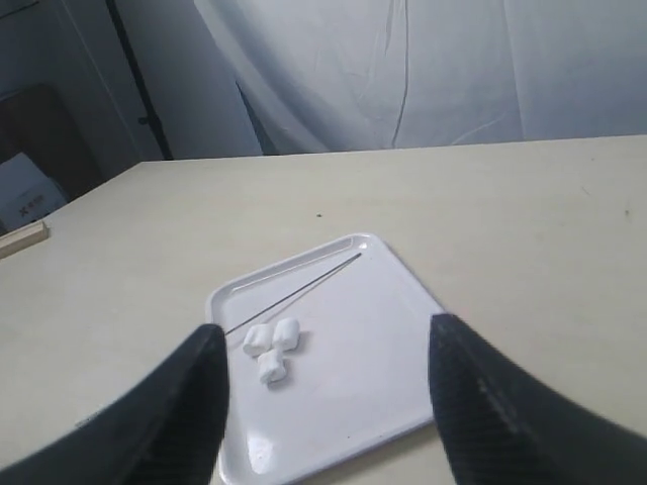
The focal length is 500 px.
In this photo, does the spot at (x=218, y=271) lie less than 1000 millimetres from the point the shot was taken from?
Yes.
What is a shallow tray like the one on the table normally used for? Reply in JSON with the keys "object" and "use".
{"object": "tray", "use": "holding or carrying items"}
depth of the spot at (x=587, y=334)
Use mm.
357
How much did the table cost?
Can't tell from the photo.
Could you estimate how much farther the box at (x=24, y=187) is from the camera than the point at (x=136, y=77) (mm)?
480
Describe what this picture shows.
A white tray holding a thin stick and three small white lumps sits on a light wood-coloured table, with two dark gripper fingers in the foreground and pale sheeting behind.
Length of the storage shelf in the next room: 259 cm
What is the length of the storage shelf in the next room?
259 cm
